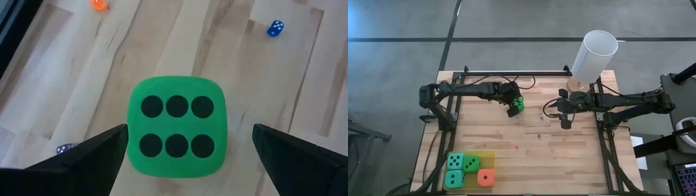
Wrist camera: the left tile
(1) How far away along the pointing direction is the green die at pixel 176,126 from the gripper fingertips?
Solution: about 1.9 cm
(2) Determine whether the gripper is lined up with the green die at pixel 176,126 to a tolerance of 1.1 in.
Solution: yes
